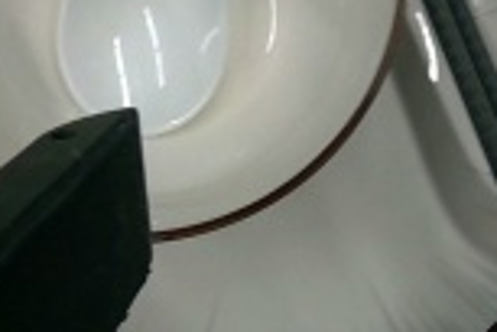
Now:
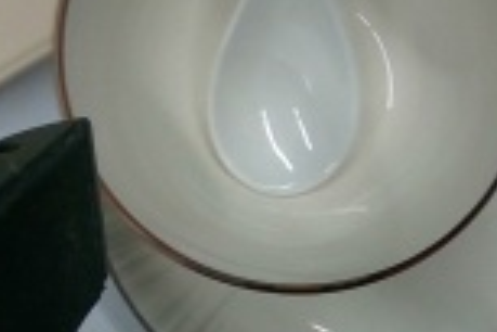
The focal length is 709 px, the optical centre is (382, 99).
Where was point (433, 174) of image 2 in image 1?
[290, 136]
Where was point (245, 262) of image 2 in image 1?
hidden
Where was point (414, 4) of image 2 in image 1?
out of view
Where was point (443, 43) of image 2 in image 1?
out of view
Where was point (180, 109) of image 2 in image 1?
[28, 21]
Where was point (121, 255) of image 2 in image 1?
out of view
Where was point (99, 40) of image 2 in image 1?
out of view
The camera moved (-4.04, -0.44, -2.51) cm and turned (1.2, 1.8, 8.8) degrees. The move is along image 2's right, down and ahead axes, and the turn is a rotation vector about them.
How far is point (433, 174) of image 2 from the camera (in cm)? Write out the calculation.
Same point in image 1: (290, 136)
Lens distortion: small
With the camera's turn undone = (290, 136) rotated by (-1.2, -1.8, -8.8) degrees = (275, 166)
Parallax in x = 275 - 433 = -158 px
Pixels from centre = 275 - 382 = -107 px
Depth = (focal length · move right - pixels from centre · move ahead) / parallax = (709 · (-4.04) - (-107) · (-2.51)) / (-158) = (-2864.36 - 268.57) / (-158) = -3132.93 / (-158) = 19.8 cm
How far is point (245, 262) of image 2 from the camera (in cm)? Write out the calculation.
Same point in image 1: hidden, so can't triangulate
Depth ≈ 17.1 cm
